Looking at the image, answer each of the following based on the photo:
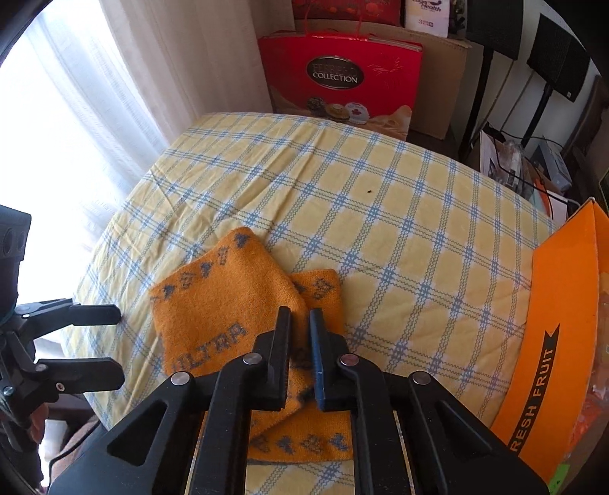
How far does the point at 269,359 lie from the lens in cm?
8.2

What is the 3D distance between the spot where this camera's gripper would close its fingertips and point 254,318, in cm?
2.8

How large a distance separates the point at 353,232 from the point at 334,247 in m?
0.019

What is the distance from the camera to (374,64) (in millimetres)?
299

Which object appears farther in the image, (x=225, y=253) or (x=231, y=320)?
(x=225, y=253)

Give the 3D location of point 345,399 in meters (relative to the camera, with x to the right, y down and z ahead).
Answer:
(0.016, 0.049, 0.067)

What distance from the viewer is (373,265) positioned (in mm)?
160

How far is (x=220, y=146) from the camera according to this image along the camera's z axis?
24.3cm

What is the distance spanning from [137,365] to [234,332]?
0.338ft

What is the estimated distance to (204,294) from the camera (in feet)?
0.481

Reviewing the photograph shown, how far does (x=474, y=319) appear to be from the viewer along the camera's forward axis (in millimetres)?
131

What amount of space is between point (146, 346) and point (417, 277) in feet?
0.705

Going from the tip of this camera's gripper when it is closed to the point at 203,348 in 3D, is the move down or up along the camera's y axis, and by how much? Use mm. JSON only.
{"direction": "down", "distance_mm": 22}

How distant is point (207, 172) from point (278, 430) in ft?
0.783

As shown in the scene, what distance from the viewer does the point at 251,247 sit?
158mm

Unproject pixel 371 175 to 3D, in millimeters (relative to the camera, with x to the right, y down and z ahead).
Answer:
(66, -70, 196)

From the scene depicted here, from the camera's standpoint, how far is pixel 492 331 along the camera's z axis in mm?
123

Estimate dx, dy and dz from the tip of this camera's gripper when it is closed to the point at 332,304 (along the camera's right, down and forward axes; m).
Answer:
(0.020, -0.005, 0.013)

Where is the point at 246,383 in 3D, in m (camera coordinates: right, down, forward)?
(-0.017, 0.043, 0.068)

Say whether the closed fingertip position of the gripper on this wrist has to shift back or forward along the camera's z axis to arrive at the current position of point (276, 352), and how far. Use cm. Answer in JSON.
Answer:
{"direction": "back", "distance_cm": 4.5}

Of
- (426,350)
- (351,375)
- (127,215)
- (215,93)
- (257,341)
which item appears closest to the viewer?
(351,375)

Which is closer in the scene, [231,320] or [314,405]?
[314,405]

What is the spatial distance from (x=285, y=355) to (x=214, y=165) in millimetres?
216

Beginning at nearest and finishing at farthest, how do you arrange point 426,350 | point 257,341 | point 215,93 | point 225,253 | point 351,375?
1. point 351,375
2. point 257,341
3. point 426,350
4. point 225,253
5. point 215,93

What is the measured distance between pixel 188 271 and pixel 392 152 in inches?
8.40

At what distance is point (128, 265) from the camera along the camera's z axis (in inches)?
7.50
